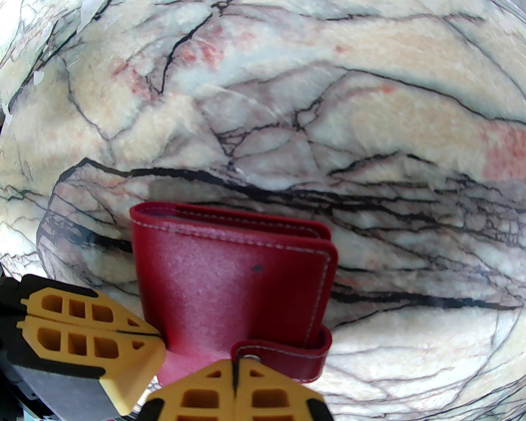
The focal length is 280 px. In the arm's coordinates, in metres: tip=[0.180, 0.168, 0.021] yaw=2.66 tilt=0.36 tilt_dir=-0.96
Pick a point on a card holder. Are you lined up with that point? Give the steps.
Card holder: at (236, 284)
Spot straight below the gripper: (245, 345)
Offset right in the picture ≈ -0.005 m
Offset up in the picture ≈ 0.025 m
Picture right, in the arm's axes = (cos(yaw), sin(yaw)) = (cos(2.66), sin(2.66)) = (-0.886, 0.463)
Picture up, in the arm's axes = (-sin(yaw), cos(yaw)) = (-0.463, -0.886)
Move = offset right * picture right + offset up * picture up = -0.005 * (-0.886, 0.463) + 0.025 * (-0.463, -0.886) = (-0.007, -0.024) m
Target = tip + move = (0.180, 0.168) + (-0.007, -0.024) = (0.173, 0.144) m
Length of the move = sqrt((-0.007)^2 + (-0.024)^2) = 0.025 m
Lined up (within 0.02 m)? 0.025 >= 0.02, so no
